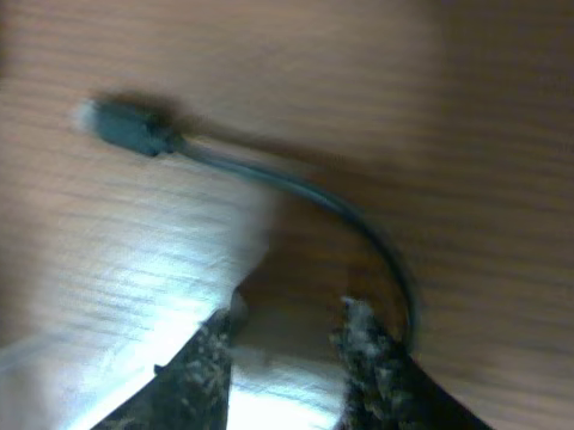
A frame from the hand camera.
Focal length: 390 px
Work out how far the point at (455, 386) is from the point at (361, 106).
(A) 1.4 inches
(B) 2.9 inches
B
Estimate the distance between the camera and the point at (343, 260).
(A) 3.8 inches
(B) 1.7 inches
A
depth of the point at (361, 106)
(A) 3.6 inches
(B) 1.7 inches
A
distance from camera to the point at (455, 386)?
(A) 3.8 inches
(B) 1.7 inches
(C) 5.6 inches
(D) 2.6 inches
A
Guess how far the point at (341, 109) is from the lens.
(A) 7.7 inches
(B) 3.6 inches
B
9 inches — is the point at (486, 332) closer than that to the camera?
(A) No
(B) Yes
B
what's the real distance the point at (7, 202) to the point at (196, 174)
(A) 2.1 inches
(B) 1.2 inches
(C) 0.4 inches
(D) 0.7 inches
A
